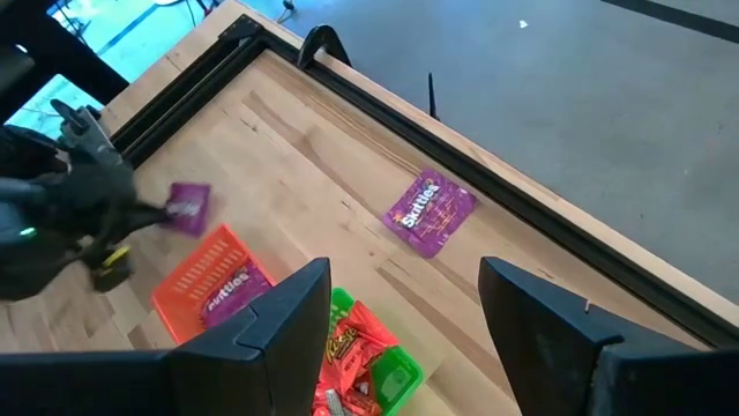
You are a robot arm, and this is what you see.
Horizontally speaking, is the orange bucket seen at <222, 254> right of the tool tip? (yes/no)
No
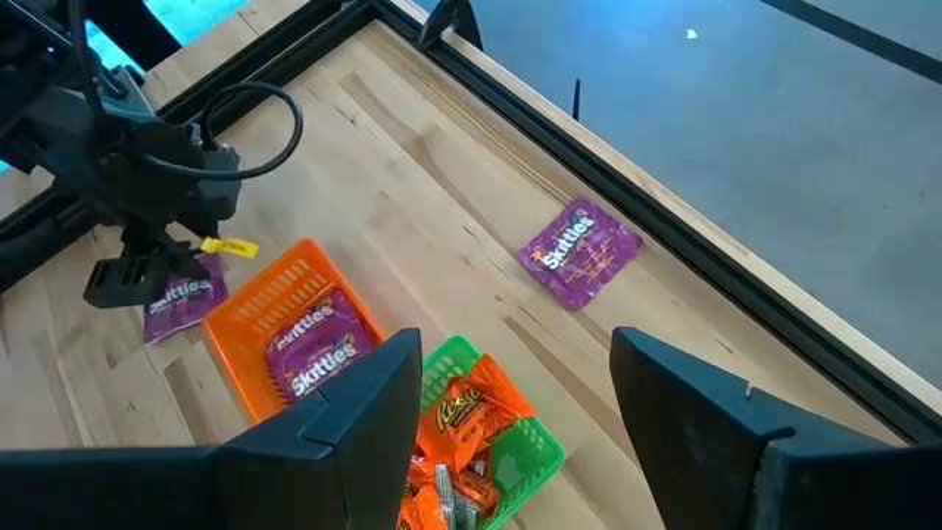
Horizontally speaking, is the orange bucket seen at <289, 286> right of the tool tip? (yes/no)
No
